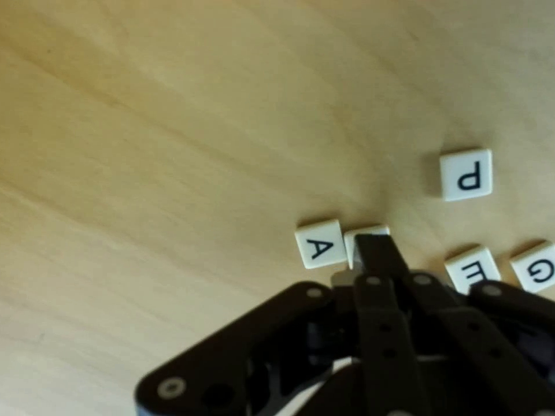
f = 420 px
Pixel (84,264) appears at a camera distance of 193 mm.
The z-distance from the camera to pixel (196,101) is 162 mm.
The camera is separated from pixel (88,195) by 180 mm.
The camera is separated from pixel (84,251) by 190 mm.
